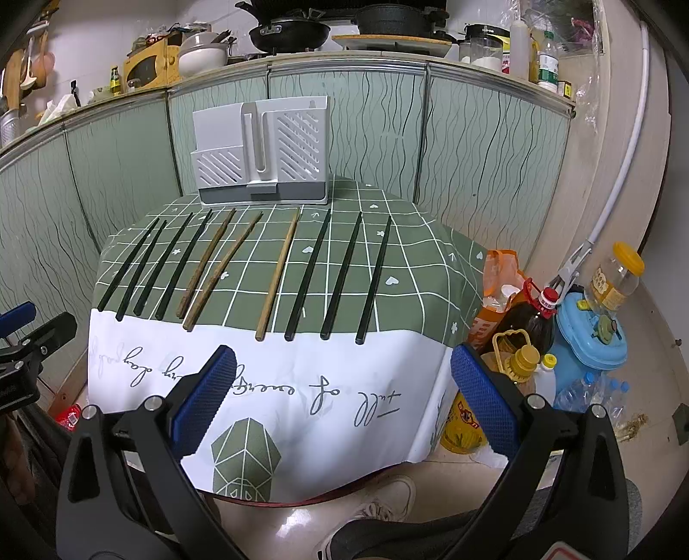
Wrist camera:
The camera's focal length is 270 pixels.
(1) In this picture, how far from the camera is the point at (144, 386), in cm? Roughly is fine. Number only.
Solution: 16
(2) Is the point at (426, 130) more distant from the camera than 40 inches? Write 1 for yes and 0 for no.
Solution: 0
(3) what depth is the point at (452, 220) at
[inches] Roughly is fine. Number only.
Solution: 29
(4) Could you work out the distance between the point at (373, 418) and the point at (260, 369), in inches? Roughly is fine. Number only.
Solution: 4
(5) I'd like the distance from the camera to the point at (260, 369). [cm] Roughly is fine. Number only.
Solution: 20
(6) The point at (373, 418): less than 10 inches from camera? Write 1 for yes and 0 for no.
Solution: 1
